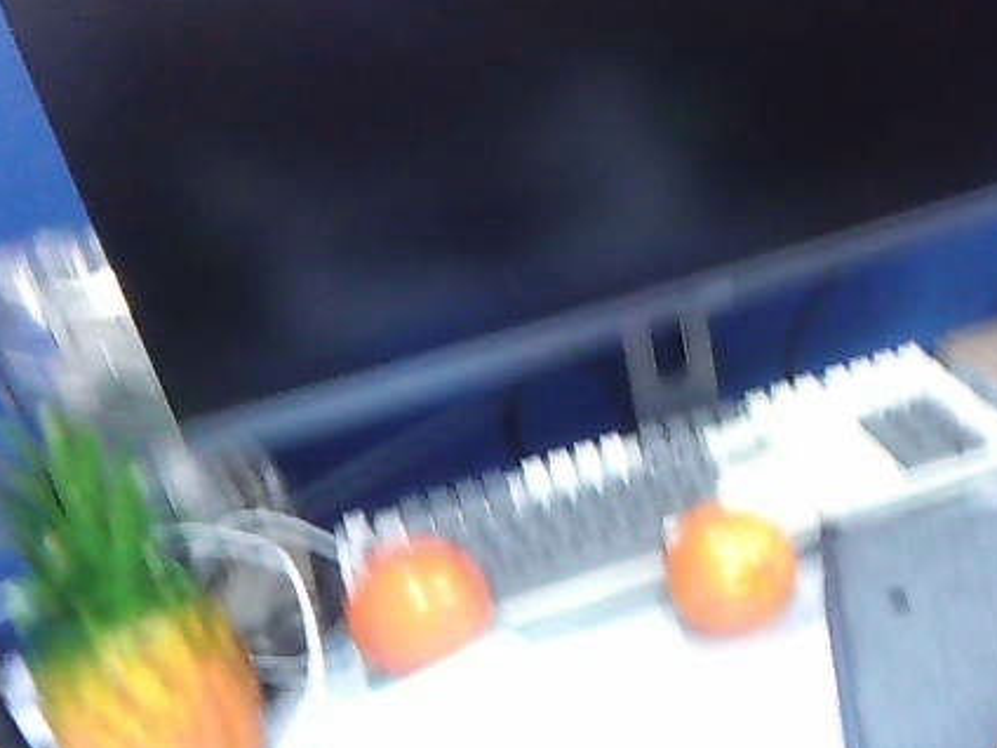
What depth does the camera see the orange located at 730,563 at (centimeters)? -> The orange located at 730,563 sits about 57.9 centimeters away.
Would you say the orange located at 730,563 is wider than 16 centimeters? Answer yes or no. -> no
